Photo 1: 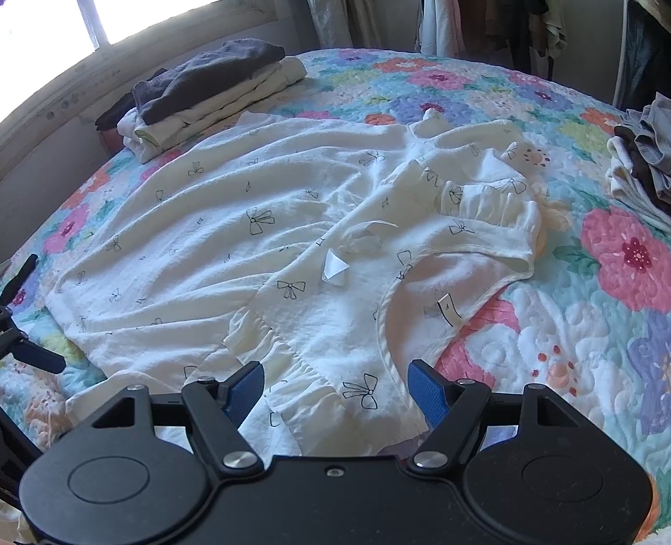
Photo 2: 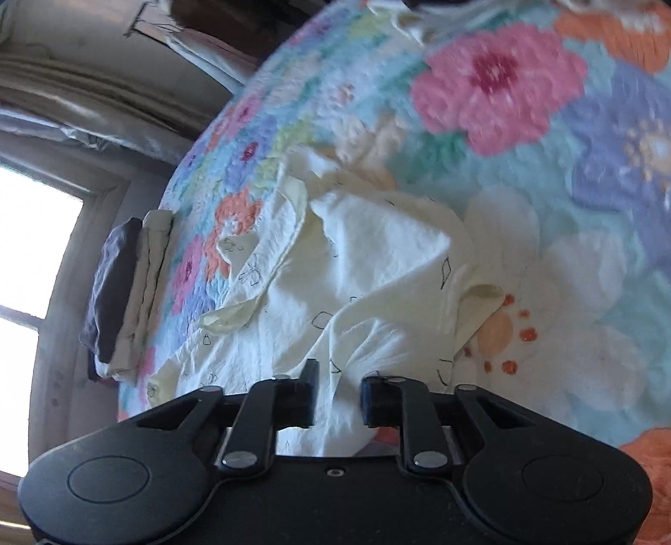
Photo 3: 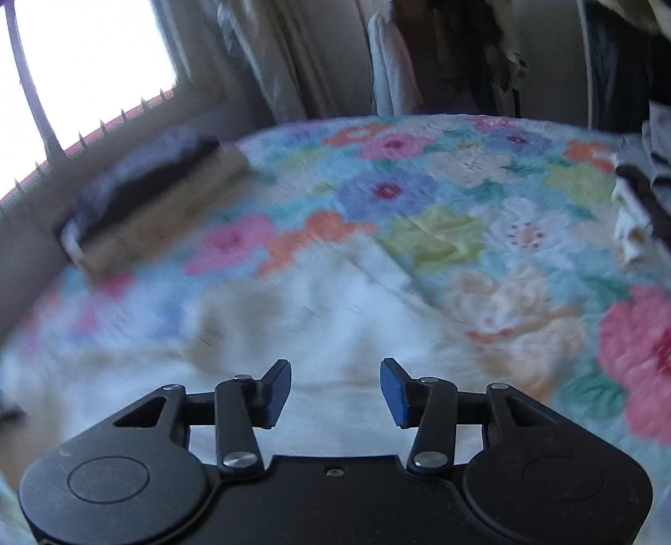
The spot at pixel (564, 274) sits 26.1cm from the camera.
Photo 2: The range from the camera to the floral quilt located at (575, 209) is 14.7cm.
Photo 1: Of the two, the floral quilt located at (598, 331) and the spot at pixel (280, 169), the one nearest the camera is the floral quilt located at (598, 331).
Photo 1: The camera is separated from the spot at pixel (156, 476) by 4.5cm.
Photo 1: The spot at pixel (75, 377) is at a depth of 27.7cm.
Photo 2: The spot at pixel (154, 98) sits 125.4cm from the camera.
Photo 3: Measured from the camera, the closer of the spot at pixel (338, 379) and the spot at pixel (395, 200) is the spot at pixel (338, 379).
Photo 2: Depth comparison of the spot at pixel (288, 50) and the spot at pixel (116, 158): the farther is the spot at pixel (116, 158).
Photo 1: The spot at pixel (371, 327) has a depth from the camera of 26.1cm.
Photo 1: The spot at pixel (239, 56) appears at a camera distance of 62.7cm.
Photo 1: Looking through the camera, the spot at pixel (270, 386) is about 24.1cm away.
